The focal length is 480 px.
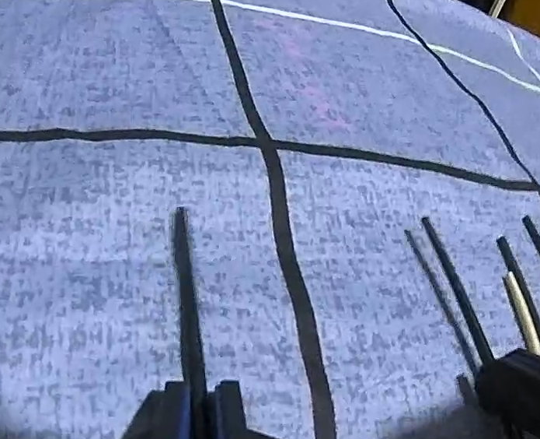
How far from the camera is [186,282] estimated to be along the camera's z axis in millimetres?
145

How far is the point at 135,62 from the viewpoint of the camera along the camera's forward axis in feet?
0.714

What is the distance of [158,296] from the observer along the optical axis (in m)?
0.139

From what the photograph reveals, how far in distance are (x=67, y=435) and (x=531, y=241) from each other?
0.220 meters

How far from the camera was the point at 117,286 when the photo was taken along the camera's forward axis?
137 mm

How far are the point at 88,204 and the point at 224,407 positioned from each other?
0.087 meters

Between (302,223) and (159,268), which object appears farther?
(302,223)

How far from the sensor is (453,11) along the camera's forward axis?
1.392 feet

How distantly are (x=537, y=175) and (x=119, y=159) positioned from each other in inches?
9.32

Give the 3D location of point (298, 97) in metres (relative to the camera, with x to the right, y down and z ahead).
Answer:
(0.015, -0.061, 0.234)

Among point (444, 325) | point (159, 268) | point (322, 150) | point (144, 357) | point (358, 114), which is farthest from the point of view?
point (358, 114)

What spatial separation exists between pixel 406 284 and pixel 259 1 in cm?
23.1

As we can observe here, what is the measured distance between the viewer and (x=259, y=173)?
187mm

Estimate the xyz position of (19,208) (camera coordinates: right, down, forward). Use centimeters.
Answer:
(-8.2, -0.5, 14.4)

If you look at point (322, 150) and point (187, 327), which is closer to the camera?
point (187, 327)

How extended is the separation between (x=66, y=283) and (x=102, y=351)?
0.025 metres

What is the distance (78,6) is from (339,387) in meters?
0.248

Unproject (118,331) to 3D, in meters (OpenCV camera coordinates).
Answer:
(-0.042, 0.031, 0.127)

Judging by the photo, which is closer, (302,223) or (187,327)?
(187,327)

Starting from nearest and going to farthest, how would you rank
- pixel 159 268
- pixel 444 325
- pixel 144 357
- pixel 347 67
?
1. pixel 144 357
2. pixel 159 268
3. pixel 444 325
4. pixel 347 67

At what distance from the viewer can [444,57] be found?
1.107 feet

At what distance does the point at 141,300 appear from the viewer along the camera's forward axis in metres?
0.136

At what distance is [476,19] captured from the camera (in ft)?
1.436
